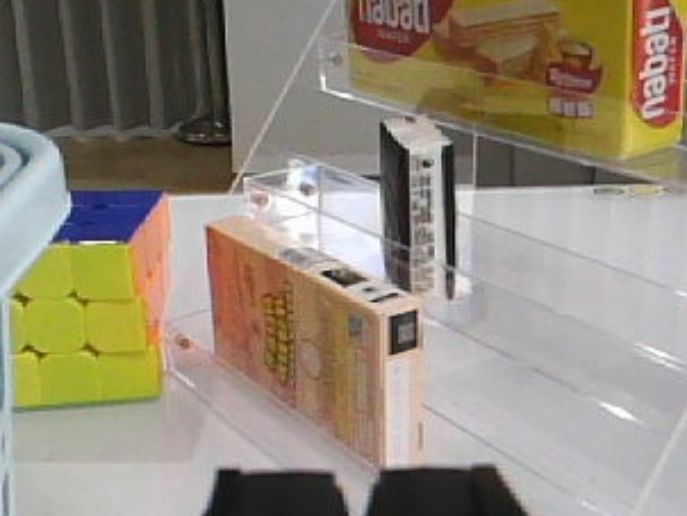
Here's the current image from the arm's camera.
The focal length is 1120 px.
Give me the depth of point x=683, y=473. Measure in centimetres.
approximately 50.9cm
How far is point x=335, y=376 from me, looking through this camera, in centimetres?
approximately 50.9cm
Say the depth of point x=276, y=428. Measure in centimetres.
approximately 55.1cm
